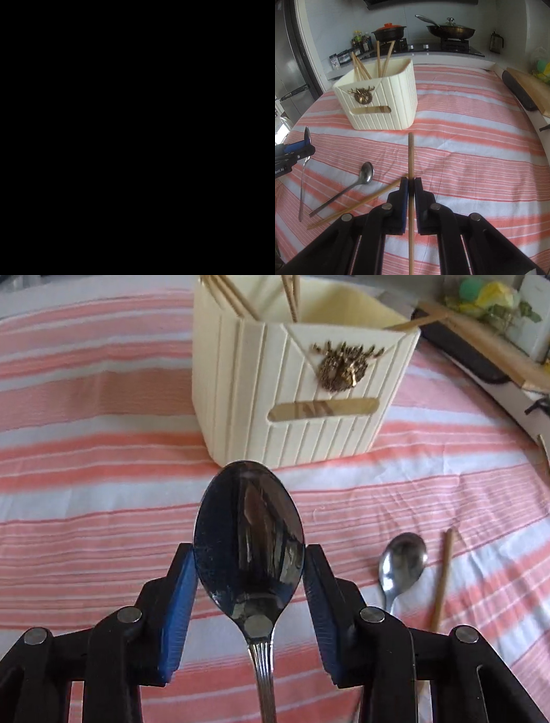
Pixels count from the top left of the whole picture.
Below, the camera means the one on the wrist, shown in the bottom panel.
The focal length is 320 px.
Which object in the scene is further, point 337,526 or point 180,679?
point 337,526

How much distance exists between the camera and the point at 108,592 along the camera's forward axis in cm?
17.7

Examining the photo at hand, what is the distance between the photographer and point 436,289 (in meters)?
0.750

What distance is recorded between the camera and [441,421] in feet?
1.231

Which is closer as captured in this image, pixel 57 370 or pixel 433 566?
pixel 433 566

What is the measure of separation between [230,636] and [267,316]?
265 millimetres

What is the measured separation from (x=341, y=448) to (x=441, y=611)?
16.1 cm

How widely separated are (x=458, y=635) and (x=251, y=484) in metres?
0.084

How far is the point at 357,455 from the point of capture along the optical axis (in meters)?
0.300

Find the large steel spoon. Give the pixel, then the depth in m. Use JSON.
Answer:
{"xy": [249, 512], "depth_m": 0.112}

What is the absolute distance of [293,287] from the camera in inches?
9.91

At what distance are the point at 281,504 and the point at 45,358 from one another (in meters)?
0.404

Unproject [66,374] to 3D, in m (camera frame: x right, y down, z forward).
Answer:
(-0.240, -0.140, 0.300)

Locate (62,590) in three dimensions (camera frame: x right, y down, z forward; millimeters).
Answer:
(-132, 61, 168)

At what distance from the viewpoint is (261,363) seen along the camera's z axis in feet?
0.604

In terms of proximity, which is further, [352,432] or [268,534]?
[352,432]

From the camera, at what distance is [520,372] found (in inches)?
16.19

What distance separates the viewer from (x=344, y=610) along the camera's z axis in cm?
8.2
